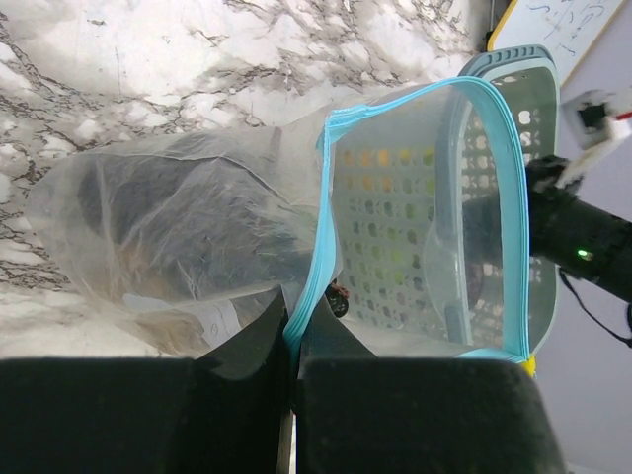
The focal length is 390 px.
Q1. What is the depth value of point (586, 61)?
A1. I'd say 71.3 centimeters.

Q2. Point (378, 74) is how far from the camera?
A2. Maybe 44.6 centimeters.

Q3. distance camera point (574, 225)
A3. Depth: 30.7 centimeters.

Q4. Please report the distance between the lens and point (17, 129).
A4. About 24.0 centimeters.

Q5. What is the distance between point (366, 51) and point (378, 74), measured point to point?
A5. Estimated: 2.9 centimeters.

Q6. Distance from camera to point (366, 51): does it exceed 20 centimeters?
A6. yes

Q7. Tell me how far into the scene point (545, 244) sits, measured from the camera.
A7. The camera is 32.1 centimeters from point (545, 244).

